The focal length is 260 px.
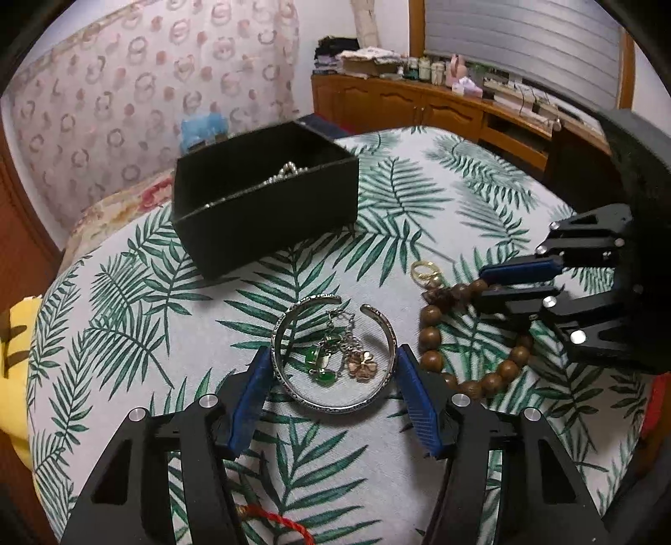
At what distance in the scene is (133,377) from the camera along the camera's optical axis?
0.406 ft

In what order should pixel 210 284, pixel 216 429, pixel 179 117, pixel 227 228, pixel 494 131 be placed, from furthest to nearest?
pixel 179 117, pixel 494 131, pixel 210 284, pixel 227 228, pixel 216 429

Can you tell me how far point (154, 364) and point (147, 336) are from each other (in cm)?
2.4

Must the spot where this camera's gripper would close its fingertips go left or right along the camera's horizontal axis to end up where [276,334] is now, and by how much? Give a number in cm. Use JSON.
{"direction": "left", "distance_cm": 2.9}

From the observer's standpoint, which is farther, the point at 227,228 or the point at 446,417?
the point at 227,228

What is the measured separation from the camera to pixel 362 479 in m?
0.10

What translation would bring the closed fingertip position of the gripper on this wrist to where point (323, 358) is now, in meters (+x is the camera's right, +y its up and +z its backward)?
(-0.006, -0.004, -0.003)

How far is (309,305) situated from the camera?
131 millimetres

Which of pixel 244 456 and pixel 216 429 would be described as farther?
pixel 244 456

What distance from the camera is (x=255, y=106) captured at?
1588 millimetres

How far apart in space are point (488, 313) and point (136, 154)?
2.14 meters

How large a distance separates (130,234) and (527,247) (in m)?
0.40

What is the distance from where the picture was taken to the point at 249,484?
92 mm

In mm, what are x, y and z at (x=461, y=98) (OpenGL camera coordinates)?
(623, 925, -912)

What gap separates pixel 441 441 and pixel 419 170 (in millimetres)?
270

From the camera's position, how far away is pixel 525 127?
2.429 ft

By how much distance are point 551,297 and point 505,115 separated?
4.020 ft

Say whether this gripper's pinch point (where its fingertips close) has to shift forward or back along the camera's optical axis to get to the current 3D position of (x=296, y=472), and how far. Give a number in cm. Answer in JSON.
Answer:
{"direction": "back", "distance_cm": 3.3}

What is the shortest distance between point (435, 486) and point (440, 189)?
25.0cm

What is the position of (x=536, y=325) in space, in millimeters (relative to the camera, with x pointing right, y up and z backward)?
(139, -28, -137)

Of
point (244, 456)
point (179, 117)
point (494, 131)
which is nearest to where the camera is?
point (244, 456)

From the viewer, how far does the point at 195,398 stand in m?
0.12

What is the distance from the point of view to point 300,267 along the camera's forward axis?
0.17m

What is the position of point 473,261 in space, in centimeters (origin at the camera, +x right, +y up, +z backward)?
(10.4, 1.8, -17.4)

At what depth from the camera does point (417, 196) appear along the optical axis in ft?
0.74

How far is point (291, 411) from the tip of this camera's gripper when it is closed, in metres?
0.04

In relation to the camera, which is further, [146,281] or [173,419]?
[146,281]
